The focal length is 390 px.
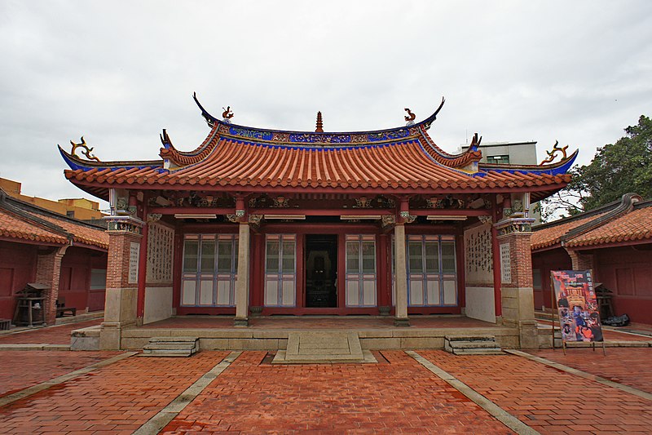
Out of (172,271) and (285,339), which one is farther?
(172,271)

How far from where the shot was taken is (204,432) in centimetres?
422

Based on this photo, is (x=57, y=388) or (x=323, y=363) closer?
(x=57, y=388)

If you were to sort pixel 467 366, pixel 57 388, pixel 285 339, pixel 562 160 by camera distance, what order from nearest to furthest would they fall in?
1. pixel 57 388
2. pixel 467 366
3. pixel 285 339
4. pixel 562 160

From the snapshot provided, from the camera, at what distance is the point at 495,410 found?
15.7 feet

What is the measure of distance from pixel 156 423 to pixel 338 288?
7483 mm

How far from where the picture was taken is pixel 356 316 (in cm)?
1121

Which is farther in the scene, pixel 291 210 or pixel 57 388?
pixel 291 210

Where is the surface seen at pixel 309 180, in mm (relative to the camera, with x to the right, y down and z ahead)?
(-360, -791, 8500)

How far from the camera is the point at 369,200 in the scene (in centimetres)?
1001

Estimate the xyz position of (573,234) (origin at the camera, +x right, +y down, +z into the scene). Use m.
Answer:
(7.93, 0.55, 12.63)

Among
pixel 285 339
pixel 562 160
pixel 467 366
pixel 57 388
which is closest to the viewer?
pixel 57 388

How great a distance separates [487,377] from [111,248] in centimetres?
790

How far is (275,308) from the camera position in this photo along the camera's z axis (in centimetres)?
1133

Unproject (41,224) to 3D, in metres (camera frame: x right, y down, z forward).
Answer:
(-8.71, 0.22, 12.05)

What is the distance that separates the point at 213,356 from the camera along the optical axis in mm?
7816

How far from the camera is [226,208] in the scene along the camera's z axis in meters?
9.36

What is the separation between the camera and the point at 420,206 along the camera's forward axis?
10453 millimetres

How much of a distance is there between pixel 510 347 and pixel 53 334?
36.9 feet

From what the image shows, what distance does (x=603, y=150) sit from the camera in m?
25.7

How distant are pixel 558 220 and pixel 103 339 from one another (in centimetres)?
1717

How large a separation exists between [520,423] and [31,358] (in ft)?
27.8

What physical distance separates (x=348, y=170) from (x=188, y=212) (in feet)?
14.2
